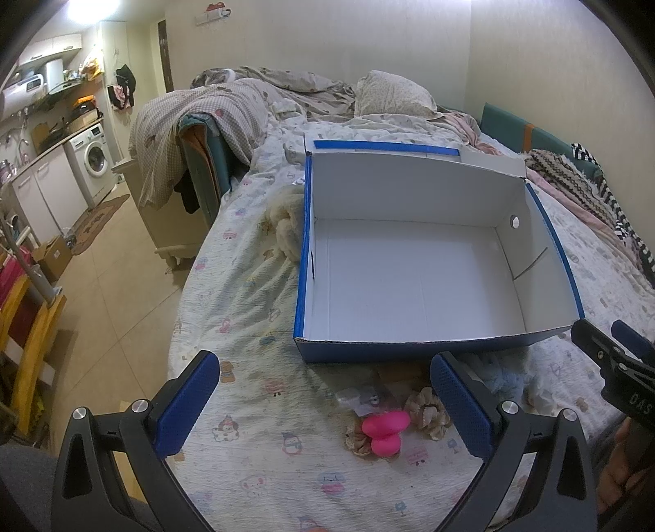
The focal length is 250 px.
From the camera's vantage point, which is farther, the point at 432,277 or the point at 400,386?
the point at 432,277

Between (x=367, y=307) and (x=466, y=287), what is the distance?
6.12 inches

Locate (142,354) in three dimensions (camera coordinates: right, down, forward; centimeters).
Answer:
(-73.9, 30.6, 79.1)

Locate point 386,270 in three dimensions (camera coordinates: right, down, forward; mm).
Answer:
(86, -11, 344)

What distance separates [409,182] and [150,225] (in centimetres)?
99.6

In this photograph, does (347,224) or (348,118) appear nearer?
(347,224)

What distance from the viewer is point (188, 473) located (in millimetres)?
173

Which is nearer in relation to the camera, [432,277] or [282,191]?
[432,277]

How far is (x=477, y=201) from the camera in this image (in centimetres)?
33.2

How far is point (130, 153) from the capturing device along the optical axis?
0.609 meters

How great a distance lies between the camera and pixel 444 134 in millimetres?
905

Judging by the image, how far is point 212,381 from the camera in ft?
0.316

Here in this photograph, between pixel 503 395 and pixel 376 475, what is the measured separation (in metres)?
0.162

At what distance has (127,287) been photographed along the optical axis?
101.1cm

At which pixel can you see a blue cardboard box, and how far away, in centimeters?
(430,282), 33.3 centimeters

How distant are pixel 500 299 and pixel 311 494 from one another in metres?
0.360

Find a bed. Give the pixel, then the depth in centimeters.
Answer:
[246, 287], 35.1 centimeters

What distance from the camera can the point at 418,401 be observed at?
23.7 centimetres

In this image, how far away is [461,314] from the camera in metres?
0.309
